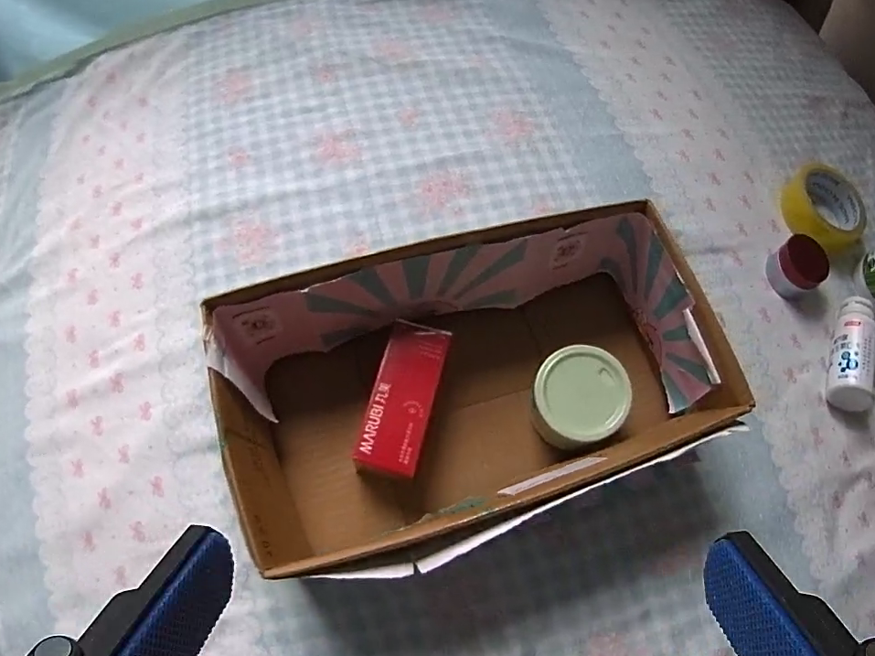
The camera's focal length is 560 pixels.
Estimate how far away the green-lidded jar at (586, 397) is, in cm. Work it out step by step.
Actual span ≈ 7.0 cm
Edges: (532, 397), (632, 397)
Span in the image = 632 − 532 = 100 px
Depth = focal length × actual span ÷ span in the image = 560 × 7.0 ÷ 100 = 39.2 cm
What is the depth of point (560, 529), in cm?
38.7
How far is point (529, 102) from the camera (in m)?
0.521
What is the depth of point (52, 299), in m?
0.406
